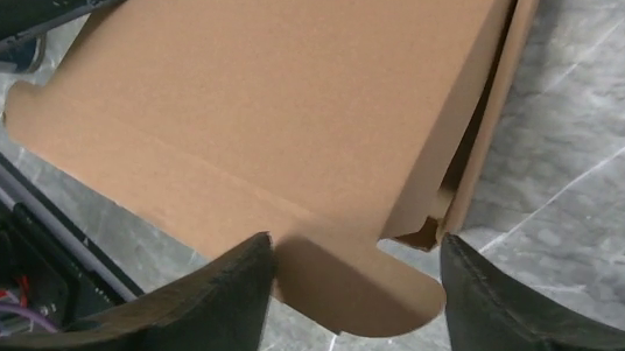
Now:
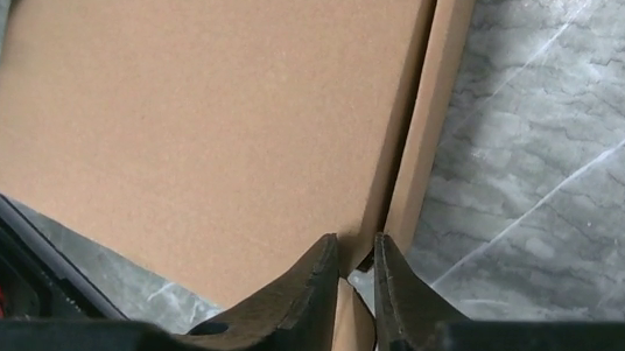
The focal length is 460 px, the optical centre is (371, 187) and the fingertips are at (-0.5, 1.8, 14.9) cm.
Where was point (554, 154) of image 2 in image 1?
[563, 162]
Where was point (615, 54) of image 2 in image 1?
[611, 88]
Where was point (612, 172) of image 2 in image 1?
[607, 176]
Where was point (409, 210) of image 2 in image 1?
[466, 206]
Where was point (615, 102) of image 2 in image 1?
[610, 123]
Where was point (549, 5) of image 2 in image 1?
[563, 49]
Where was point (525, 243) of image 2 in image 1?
[537, 232]
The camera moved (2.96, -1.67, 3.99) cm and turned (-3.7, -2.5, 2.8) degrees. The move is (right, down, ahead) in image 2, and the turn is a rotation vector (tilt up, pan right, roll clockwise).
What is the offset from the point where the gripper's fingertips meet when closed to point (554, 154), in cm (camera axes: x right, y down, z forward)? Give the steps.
Same point in image 1: (563, 162)
Lens distortion: small
With the camera's turn undone = (563, 162) rotated by (3.7, 2.5, -2.8) degrees = (586, 121)
Disparity in y = 121 − 154 = -33 px
Pixels from centre = 121 − 187 = -66 px
Depth = (focal length × move down − pixels from centre × move ahead) ÷ disparity = (460 × (-1.67) − (-66) × 3.99) ÷ (-33) = (-768.2 − (-263.34)) ÷ (-33) = -504.86 ÷ (-33) = 15.3 cm
Right of the camera = (x − centre x) × depth ÷ focal length = (554 − 371) × 15.3 ÷ 460 = 6.1 cm
Down from the camera = (y − centre y) × depth ÷ focal length = (154 − 187) × 15.3 ÷ 460 = -1.1 cm
Offset = (right, down, depth) − fingertips = (6.1, -1.1, 15.3) − (-0.5, 1.8, 14.9) = (6.6, -2.9, 0.4) cm
Is that point where the fingertips would close? no
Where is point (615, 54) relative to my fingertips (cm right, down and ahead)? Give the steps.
Same point in image 1: (611, 88)
Lens distortion: small, but there's too little parallax to triangulate reliably
Depth by eye ≈ 13.9 cm
Right of the camera ≈ 7.5 cm
Down from the camera ≈ -4.1 cm
Offset = (right, down, depth) − fingertips = (7.5, -4.1, 13.9) − (-0.5, 1.8, 14.9) = (8.0, -5.9, -1.0) cm
Is that point where the fingertips would close? no
